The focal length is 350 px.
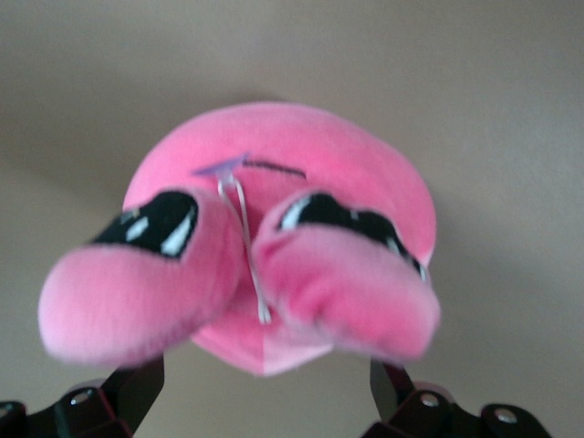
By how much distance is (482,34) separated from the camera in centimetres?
22.9

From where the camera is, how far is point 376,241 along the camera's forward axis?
99 mm

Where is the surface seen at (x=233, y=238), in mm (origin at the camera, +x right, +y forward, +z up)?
(-18, 107, -5)

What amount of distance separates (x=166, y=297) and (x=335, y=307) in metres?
0.042

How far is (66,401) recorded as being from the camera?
102mm

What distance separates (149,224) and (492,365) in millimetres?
328

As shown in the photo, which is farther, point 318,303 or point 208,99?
point 208,99

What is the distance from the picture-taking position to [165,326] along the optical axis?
0.289ft

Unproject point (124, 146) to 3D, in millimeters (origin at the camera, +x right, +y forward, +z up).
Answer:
(-136, 280, 59)

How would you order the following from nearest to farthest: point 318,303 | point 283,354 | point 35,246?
1. point 318,303
2. point 283,354
3. point 35,246

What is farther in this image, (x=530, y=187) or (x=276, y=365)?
(x=530, y=187)

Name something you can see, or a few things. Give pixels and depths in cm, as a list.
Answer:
- toy (274, 146): 15.0 cm

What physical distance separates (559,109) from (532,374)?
8.89 inches

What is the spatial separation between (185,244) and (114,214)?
24.2cm

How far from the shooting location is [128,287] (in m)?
0.087

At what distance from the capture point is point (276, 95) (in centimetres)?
25.5

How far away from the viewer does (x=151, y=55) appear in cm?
25.5

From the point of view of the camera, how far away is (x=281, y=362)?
154 millimetres
